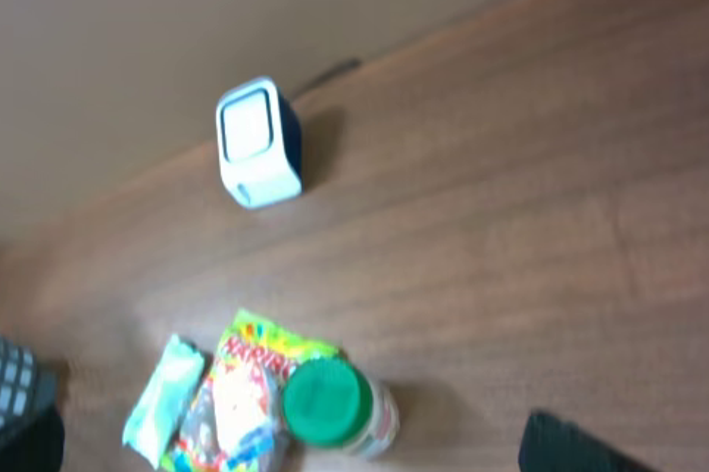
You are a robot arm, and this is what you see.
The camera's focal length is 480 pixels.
### Grasp planning: width of the green-lidded jar? Give it in millimeters.
About 59 mm.

### How long is the green-lidded jar in reality? Give it in millimeters.
About 96 mm.

### In this picture, how far from the camera is the green-lidded jar? Give it in millimeters.
About 337 mm.

